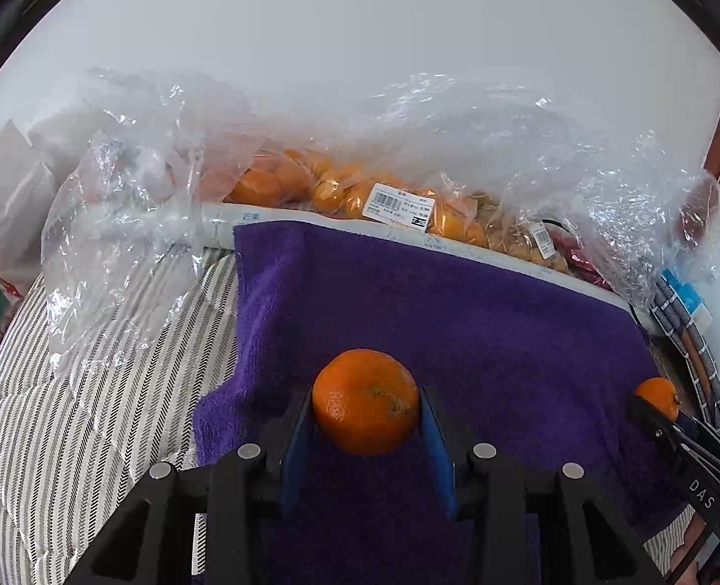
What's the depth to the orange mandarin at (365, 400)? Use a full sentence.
Measured from the camera, the orange mandarin at (365, 400) is 9.5 cm away.
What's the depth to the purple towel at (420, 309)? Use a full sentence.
Measured from the camera, the purple towel at (420, 309) is 19.5 cm away.
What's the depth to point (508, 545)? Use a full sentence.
Measured from the camera, point (508, 545) is 3.8 cm away.
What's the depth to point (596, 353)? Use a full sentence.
Measured from the camera, point (596, 353) is 20.5 cm away.
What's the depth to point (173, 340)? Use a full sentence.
Measured from the camera, point (173, 340) is 15.4 cm away.
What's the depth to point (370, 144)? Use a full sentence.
Measured from the camera, point (370, 144) is 27.8 cm away.
